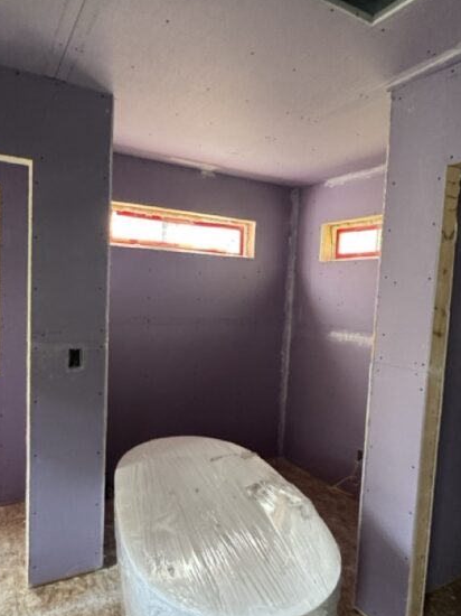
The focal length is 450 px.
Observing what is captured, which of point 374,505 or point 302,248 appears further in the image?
point 302,248

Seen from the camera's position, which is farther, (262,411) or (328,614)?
(262,411)

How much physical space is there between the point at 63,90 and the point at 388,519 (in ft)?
8.10

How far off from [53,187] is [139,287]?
1.29m

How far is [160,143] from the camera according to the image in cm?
303

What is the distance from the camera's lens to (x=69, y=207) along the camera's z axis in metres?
2.26

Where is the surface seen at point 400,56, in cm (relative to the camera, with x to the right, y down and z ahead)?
(64, -93, 172)

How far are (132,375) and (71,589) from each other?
1501 mm

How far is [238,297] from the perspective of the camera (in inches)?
151

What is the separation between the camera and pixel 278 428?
4.08 metres

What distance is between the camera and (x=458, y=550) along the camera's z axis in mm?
2372

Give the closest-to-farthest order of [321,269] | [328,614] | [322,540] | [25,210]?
[328,614] → [322,540] → [25,210] → [321,269]

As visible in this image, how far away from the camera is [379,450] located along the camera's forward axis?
200 cm

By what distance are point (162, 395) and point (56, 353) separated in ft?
4.66

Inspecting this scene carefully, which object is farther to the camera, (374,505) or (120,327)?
(120,327)

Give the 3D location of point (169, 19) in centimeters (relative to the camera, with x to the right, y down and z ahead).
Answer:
(-20, -96, 160)

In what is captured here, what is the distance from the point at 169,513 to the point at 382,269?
1.39 metres

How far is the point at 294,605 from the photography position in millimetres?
1315

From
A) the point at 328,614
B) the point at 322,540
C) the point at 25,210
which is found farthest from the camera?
the point at 25,210

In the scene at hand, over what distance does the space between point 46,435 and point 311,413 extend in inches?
86.9

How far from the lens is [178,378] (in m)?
3.61

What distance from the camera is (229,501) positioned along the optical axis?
1919 mm

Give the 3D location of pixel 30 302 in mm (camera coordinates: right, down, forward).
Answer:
(-933, -13, 2212)
